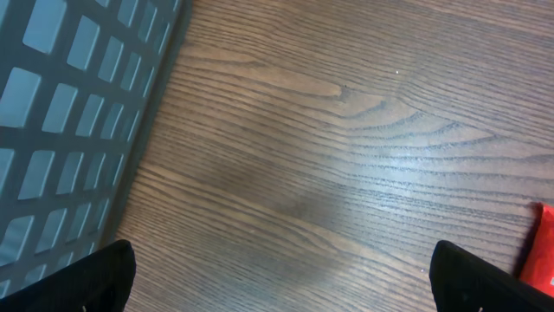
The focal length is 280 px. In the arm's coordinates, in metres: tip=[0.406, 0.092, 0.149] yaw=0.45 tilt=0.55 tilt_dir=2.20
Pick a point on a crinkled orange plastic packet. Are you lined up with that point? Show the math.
Crinkled orange plastic packet: pixel (537, 273)
Where the gripper would land: (295, 209)
Error right in the picture: about 0.181 m
Error up in the picture: about -0.043 m
Picture right, in the arm's axes = (cos(yaw), sin(yaw)) = (cos(0.45), sin(0.45)) = (0.900, 0.435)
Picture up, in the arm's axes = (-sin(yaw), cos(yaw)) = (-0.435, 0.900)
Move = error right * picture right + error up * picture up = 0.181 * (0.900, 0.435) + (-0.043) * (-0.435, 0.900) = (0.182, 0.040) m
Target = tip + move = (0.406, 0.092) + (0.182, 0.040) = (0.588, 0.132) m
Distance to move = sqrt(0.182^2 + 0.040^2) = 0.186 m
Lined up (within 0.02 m)? 0.186 >= 0.02, so no
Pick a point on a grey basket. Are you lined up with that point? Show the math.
Grey basket: pixel (89, 50)
Where the gripper would land: (295, 209)
Error right in the picture: about -0.103 m
Error up in the picture: about 0.092 m
Picture right, in the arm's axes = (cos(yaw), sin(yaw)) = (cos(0.45), sin(0.45)) = (0.900, 0.435)
Picture up, in the arm's axes = (-sin(yaw), cos(yaw)) = (-0.435, 0.900)
Move = error right * picture right + error up * picture up = -0.103 * (0.900, 0.435) + 0.092 * (-0.435, 0.900) = (-0.133, 0.038) m
Target = tip + move = (0.406, 0.092) + (-0.133, 0.038) = (0.273, 0.130) m
Distance to move = sqrt((-0.133)^2 + 0.038^2) = 0.138 m
Lined up (within 0.02 m)? 0.138 >= 0.02, so no
